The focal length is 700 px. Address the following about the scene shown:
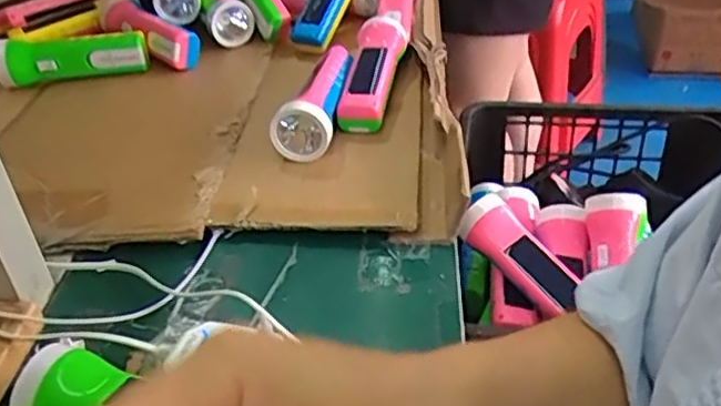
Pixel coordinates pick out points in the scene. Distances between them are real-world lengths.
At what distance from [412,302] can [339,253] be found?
0.071 m

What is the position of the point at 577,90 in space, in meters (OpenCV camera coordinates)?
(0.544, -0.283, 1.753)

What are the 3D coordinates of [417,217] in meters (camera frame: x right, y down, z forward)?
(0.045, 0.012, 0.547)

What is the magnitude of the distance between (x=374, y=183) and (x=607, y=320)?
11.91 inches

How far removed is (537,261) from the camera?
25.04 inches

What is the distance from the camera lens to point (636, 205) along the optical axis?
0.632m

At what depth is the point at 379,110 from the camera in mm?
653

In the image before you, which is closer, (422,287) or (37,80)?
(422,287)

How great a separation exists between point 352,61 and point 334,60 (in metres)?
0.021

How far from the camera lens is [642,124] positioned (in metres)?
0.844

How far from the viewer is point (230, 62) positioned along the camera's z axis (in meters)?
0.790

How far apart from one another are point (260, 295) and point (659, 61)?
80.04 inches

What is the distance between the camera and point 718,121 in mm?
806

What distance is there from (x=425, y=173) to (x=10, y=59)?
49.6 centimetres

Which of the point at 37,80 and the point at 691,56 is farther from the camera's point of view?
the point at 691,56

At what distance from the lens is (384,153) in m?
0.634

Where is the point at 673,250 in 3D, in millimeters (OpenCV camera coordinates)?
(143, 22, 320)

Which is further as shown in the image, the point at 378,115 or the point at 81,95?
the point at 81,95

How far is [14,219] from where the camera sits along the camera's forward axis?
0.477 metres

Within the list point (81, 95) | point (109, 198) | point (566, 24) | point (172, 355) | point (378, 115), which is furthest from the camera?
point (566, 24)

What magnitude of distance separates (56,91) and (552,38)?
117.0 centimetres

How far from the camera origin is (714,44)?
2.160 meters

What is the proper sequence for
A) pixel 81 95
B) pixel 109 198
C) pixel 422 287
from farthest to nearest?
1. pixel 81 95
2. pixel 109 198
3. pixel 422 287
